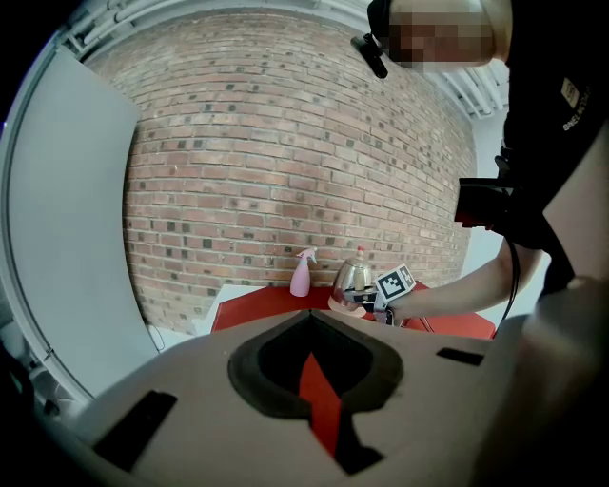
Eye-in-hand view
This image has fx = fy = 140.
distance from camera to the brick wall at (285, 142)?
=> Approx. 515 millimetres.
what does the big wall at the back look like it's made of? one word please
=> brick
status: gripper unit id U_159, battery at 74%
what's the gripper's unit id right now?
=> the gripper's unit id is U_159.
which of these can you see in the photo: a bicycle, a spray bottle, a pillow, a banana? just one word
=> bottle
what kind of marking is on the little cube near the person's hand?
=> a black and white square marker
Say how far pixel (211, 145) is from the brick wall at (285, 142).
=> Approx. 303 millimetres.
